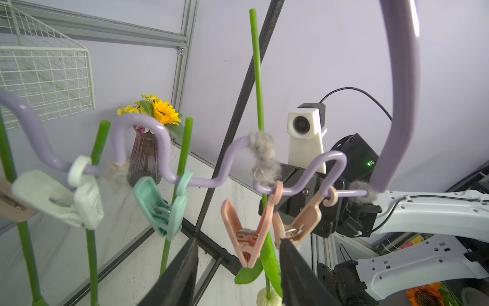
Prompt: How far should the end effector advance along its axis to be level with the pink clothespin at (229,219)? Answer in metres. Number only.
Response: 0.025

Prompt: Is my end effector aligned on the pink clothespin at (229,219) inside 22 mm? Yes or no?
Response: Yes.

